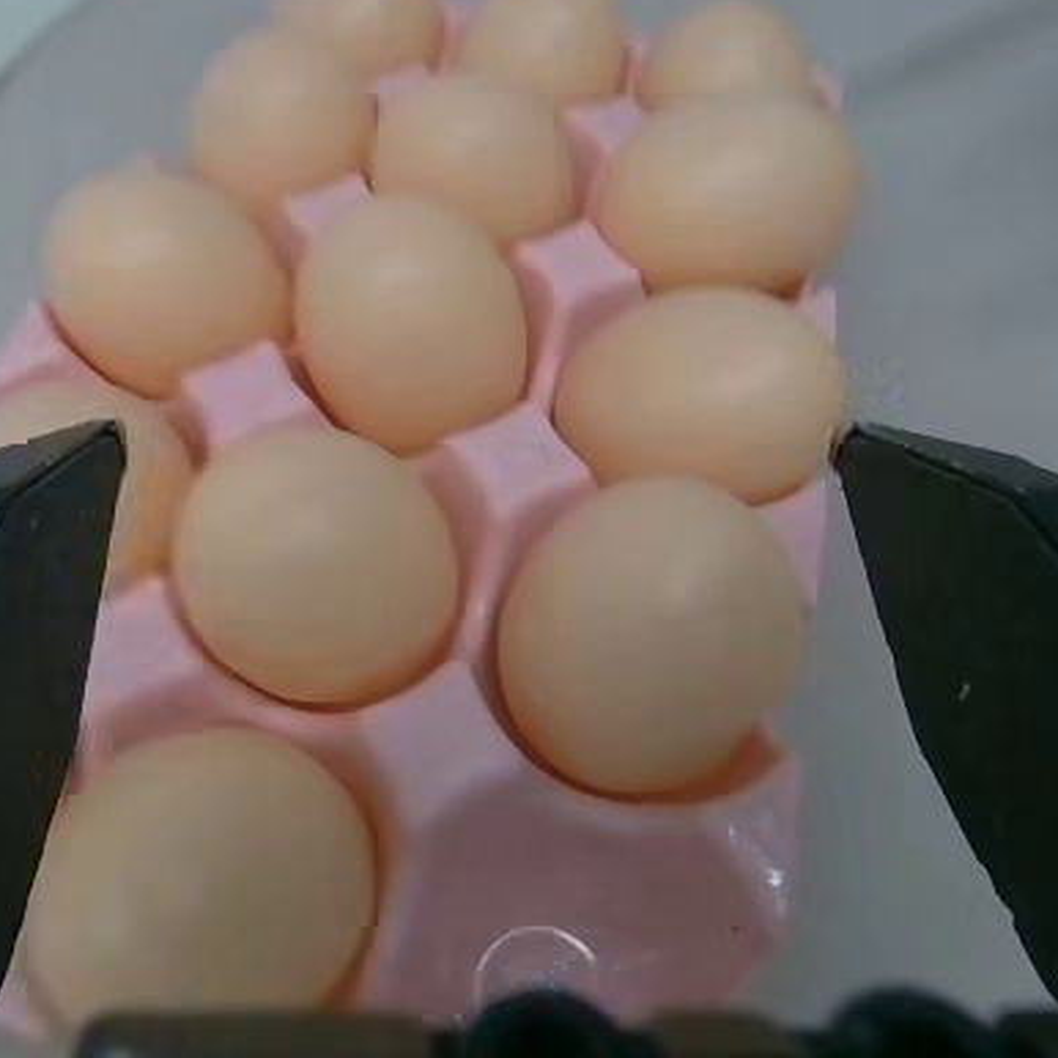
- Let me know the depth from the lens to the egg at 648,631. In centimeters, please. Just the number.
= 13
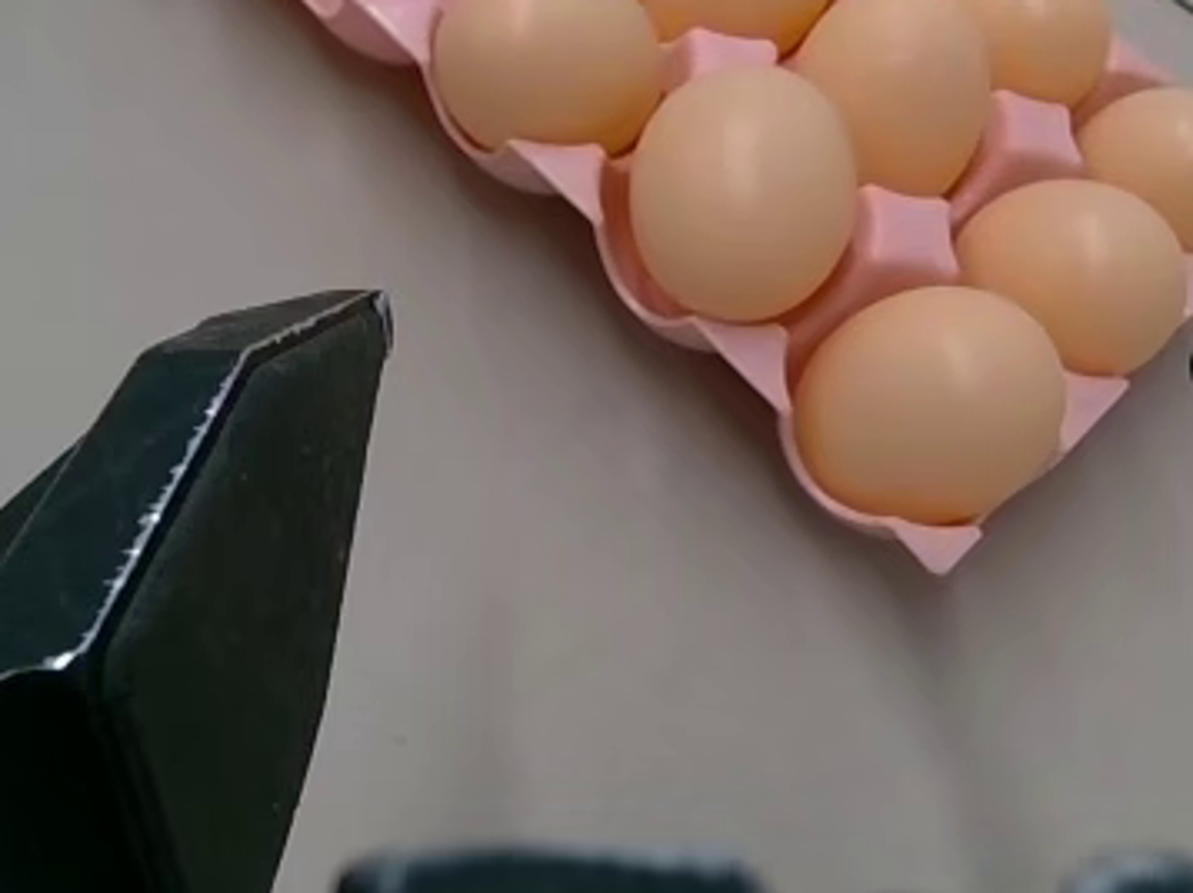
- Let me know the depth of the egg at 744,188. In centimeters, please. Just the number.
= 21
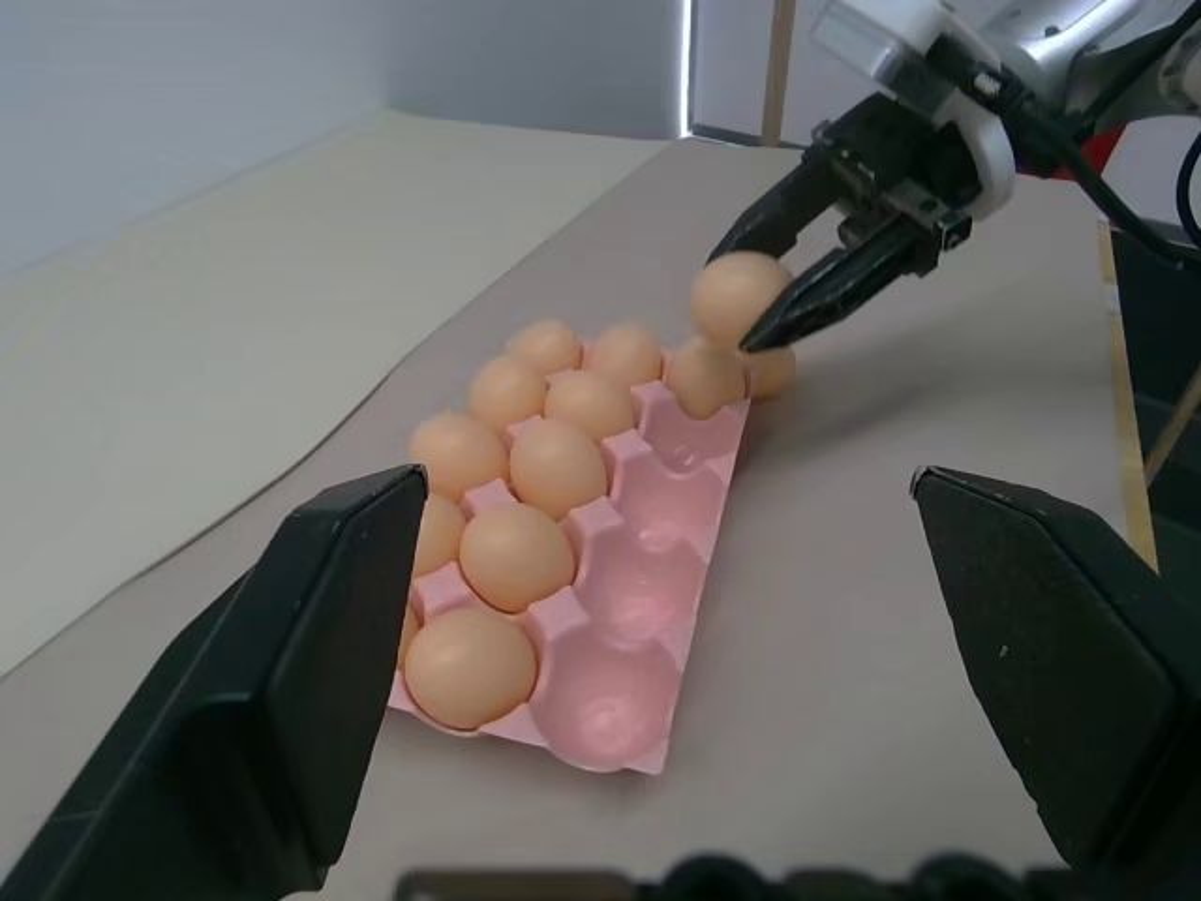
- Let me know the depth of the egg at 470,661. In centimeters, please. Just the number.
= 23
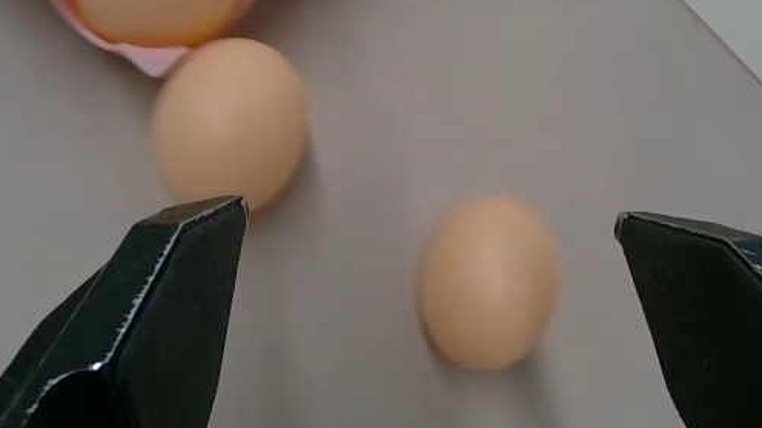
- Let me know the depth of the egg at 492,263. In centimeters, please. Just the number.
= 16
